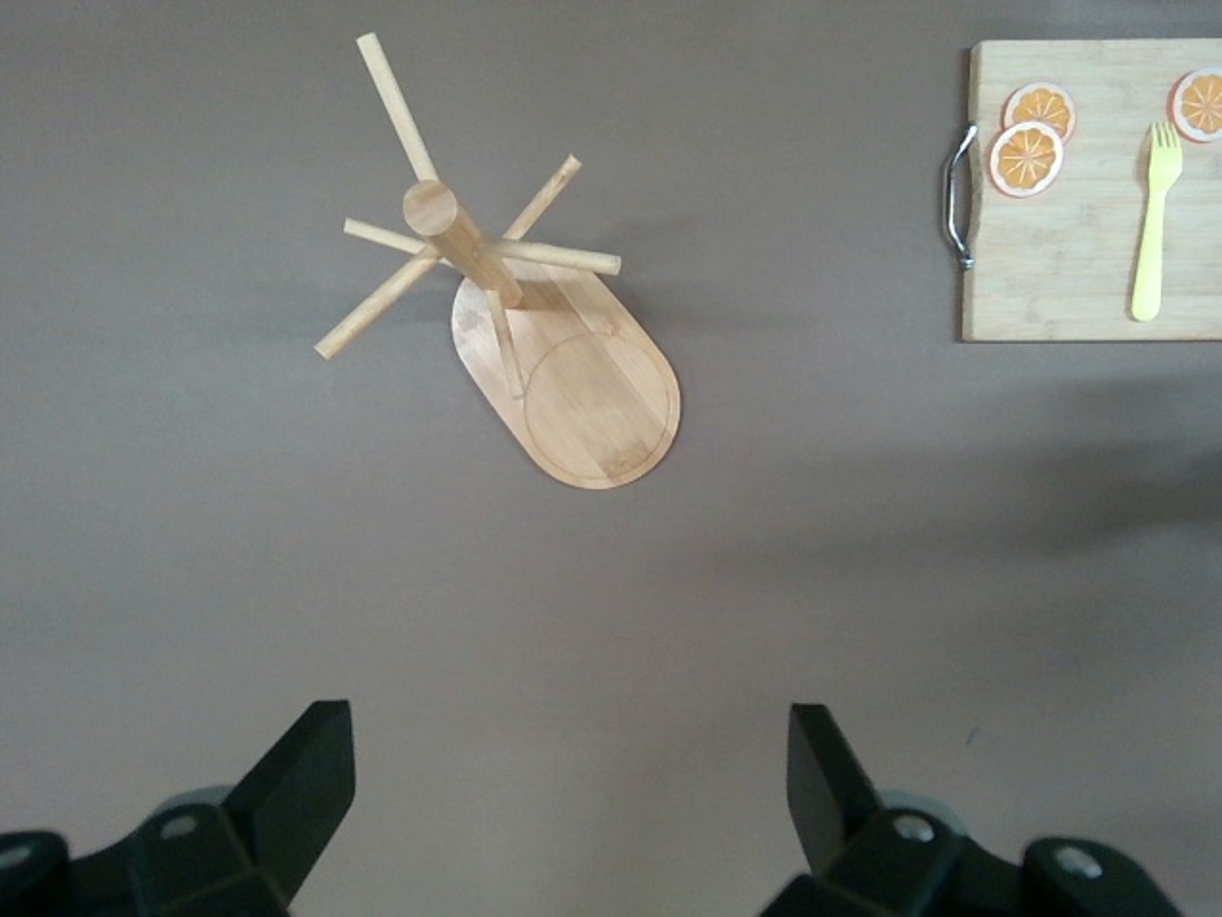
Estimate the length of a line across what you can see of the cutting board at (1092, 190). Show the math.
Actual size ≈ 23.7 cm
Edges: (1092, 41), (1092, 339)
Size in the image = 339 - 41 = 298 px
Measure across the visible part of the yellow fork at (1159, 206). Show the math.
Actual size ≈ 15.5 cm
Edges: (1146, 319), (1169, 125)
Size in the image = sqrt((1169 - 1146)^2 + (319 - 125)^2) = 195 px
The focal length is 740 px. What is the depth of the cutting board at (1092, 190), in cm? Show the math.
Distance from the camera = focal length * actual size / size in the image = 740 * 23.7 / 298 = 58.9 cm
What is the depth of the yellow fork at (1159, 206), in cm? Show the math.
Distance from the camera = focal length * actual size / size in the image = 740 * 15.5 / 195 = 58.8 cm
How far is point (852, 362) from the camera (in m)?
0.63
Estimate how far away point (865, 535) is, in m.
0.64
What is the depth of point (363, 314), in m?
0.36
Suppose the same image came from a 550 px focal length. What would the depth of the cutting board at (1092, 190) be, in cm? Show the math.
Distance from the camera = focal length * actual size / size in the image = 550 * 23.7 / 298 = 43.7 cm
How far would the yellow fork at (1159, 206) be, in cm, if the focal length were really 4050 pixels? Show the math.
Distance from the camera = focal length * actual size / size in the image = 4050 * 15.5 / 195 = 321.9 cm
